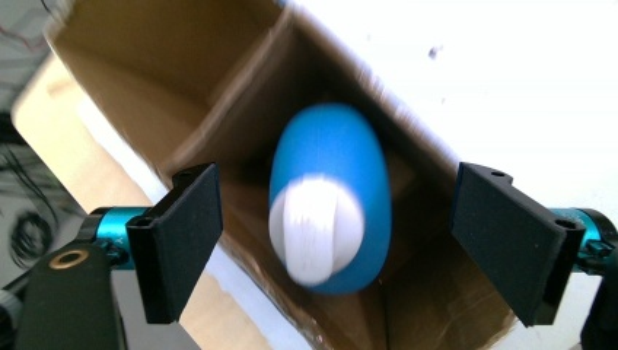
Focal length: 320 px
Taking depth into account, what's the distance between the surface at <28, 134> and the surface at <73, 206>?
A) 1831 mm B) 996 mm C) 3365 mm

B)

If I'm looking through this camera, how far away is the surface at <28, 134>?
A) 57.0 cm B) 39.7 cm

B)

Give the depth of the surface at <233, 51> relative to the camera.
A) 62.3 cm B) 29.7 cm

B)

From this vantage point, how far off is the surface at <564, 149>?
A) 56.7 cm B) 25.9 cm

B)

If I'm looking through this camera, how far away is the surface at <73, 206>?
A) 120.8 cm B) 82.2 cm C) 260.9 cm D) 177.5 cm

A)

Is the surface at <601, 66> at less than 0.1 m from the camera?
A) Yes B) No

B)

